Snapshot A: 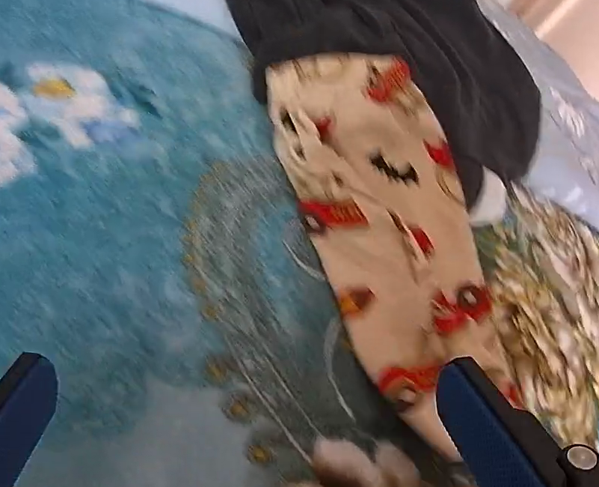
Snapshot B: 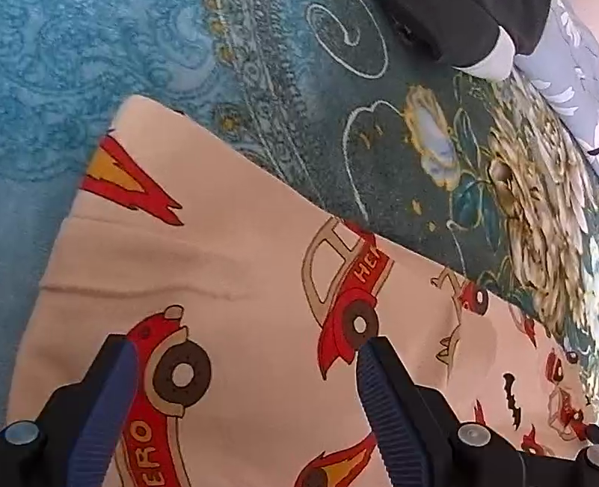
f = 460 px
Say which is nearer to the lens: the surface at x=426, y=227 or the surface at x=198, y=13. surface at x=198, y=13
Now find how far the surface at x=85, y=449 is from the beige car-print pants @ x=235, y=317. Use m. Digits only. 0.099
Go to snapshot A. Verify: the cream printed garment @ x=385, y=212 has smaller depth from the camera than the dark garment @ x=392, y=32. Yes
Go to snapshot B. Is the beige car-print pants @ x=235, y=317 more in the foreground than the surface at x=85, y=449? No
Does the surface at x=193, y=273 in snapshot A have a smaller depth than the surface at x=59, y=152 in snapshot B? No
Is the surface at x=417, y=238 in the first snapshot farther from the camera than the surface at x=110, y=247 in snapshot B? Yes
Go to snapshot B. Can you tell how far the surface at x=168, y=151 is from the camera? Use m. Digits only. 0.165
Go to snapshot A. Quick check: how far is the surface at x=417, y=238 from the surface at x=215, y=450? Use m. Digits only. 0.199
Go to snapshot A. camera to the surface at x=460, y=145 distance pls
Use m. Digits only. 0.412
